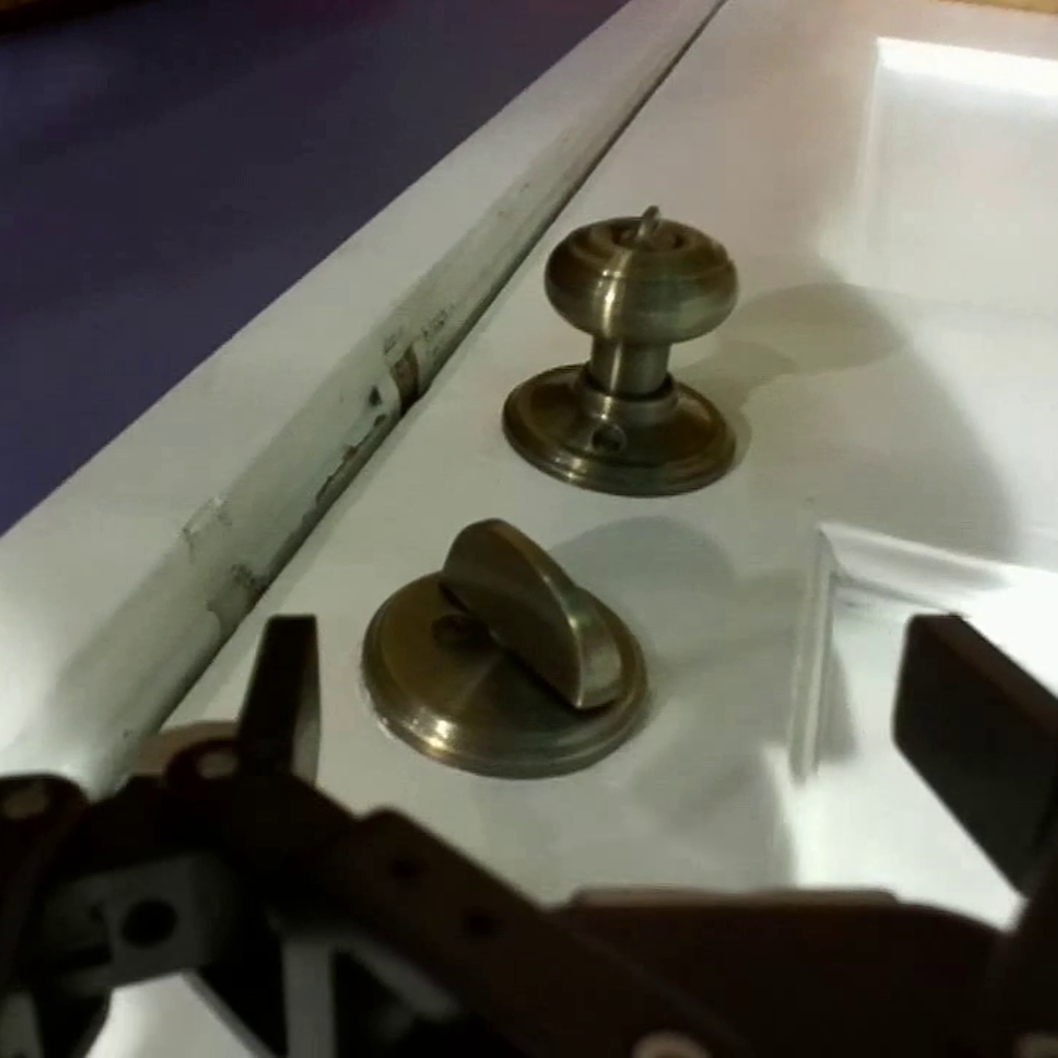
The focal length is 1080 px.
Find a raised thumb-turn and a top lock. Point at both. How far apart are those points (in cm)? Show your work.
Raised thumb-turn: at (535, 612), depth: about 22.0 cm
Top lock: at (457, 698), depth: about 22.0 cm
Gap in the image plane: about 2.4 cm
Depth gap = 22.0 - 22.0 = 0.0 cm
Total distance = sqrt(gap in the image plane^2 + depth gap^2) = sqrt(2.4^2 + 0.0^2) = 2.4 cm
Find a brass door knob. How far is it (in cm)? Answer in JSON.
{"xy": [639, 288], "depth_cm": 28.1}
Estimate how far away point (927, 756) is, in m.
0.15
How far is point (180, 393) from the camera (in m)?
0.29
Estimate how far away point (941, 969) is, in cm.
8.7
